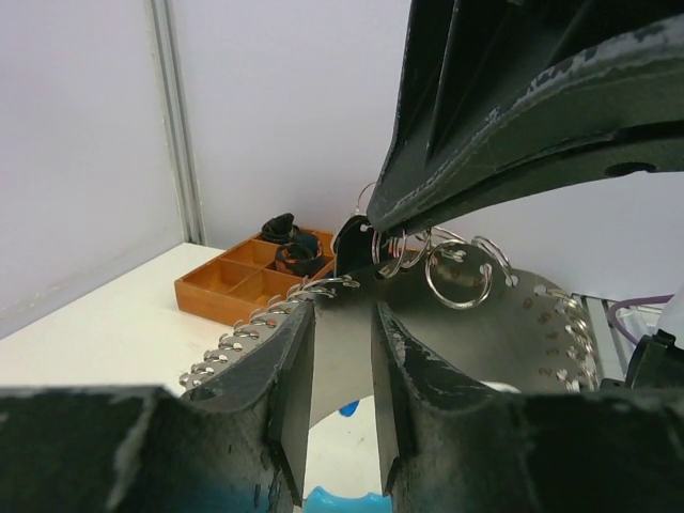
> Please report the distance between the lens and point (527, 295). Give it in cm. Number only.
14.5
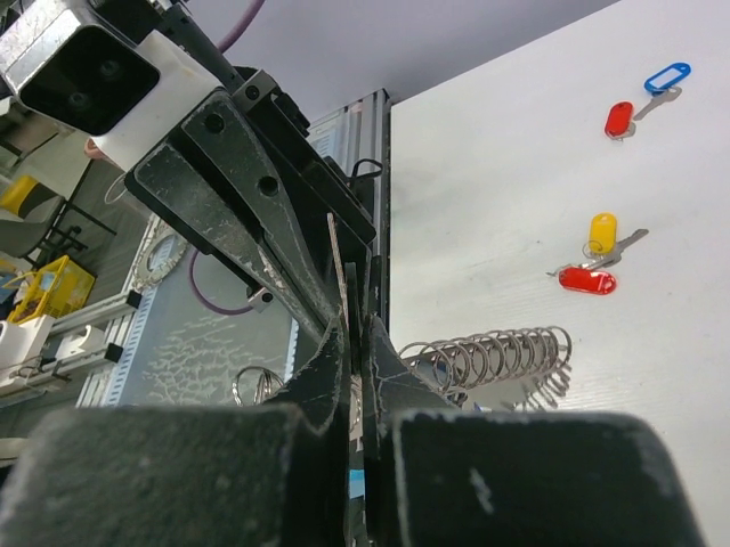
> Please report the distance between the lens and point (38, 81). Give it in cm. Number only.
15.4
